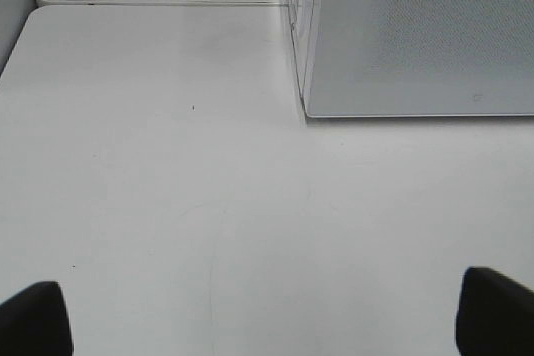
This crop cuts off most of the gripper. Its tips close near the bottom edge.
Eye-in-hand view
how much further forward from the gripper tips to the microwave at (372,57)
Answer:
395 millimeters.
the move, not forward, that aims the claw at the microwave at (372,57)?
Answer:
Right: 108 millimeters, then up: 48 millimeters.
